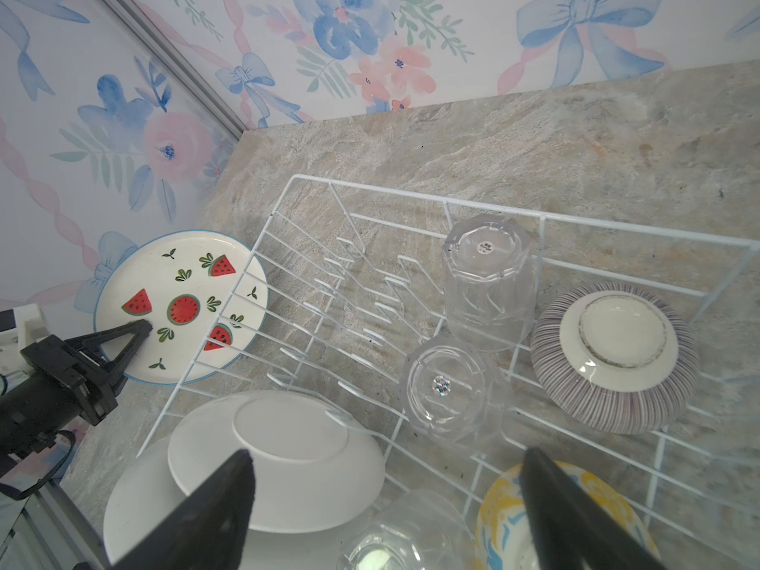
When the yellow-blue floral bowl located at (505, 551) is dragged toward the photo's centre, which side of it leads, right or left?
left
Suppose the arm on whichever side of the frame is closer handles the yellow-blue floral bowl located at (505, 551). Is that the right-side arm?
yes
Where should a robot be, left or right of the dish rack located at (742, 483), to push it away from the side edge of the picture it's nearest?
right
Which side of the frame should the arm head for if it wants to touch the dish rack located at (742, 483): right or left?
right
